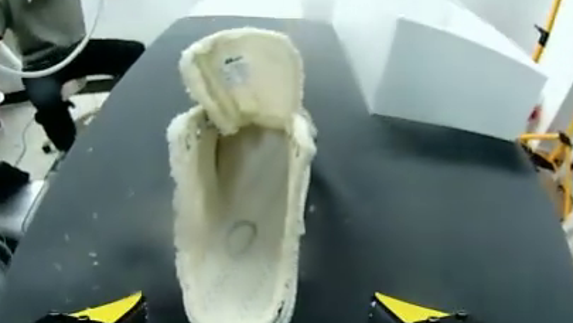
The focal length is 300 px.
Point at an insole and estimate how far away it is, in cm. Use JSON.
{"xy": [242, 248], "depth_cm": 23.1}
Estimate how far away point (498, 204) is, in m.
0.284
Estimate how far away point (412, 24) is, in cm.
26.8
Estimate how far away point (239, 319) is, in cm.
17.6
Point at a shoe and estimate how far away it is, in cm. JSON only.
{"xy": [242, 149], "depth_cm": 28.2}
